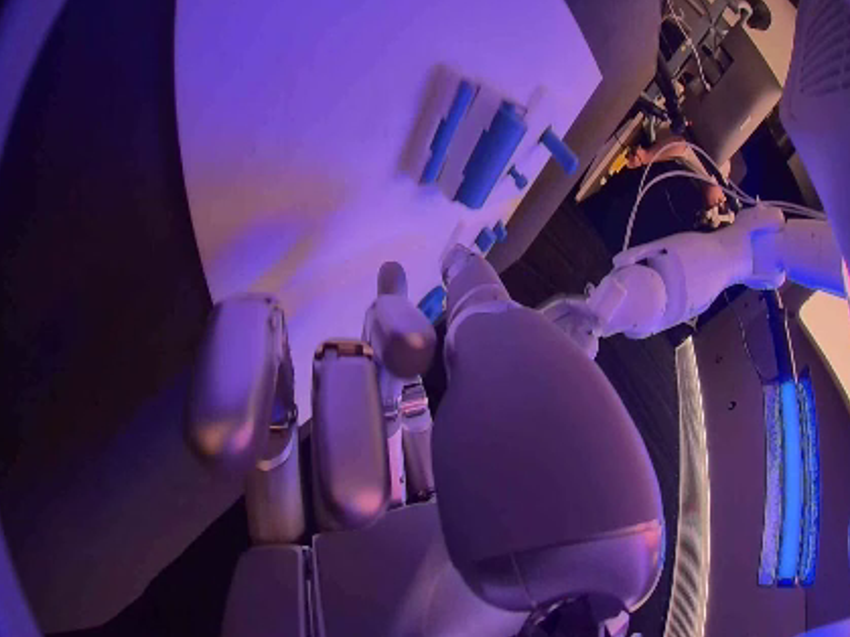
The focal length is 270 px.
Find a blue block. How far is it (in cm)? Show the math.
Location: (508, 128)
Opposite edges: (463, 203), (516, 110)
Size in the image = √((516 - 463)² + (203 - 110)²) = 107 px
Real size ≈ 5.9 cm
Distance = focal length × real size / size in the image = 270 × 5.9 / 107 = 14.9 cm
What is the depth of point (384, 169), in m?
0.134
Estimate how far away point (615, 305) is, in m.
0.319
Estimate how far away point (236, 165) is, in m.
0.070
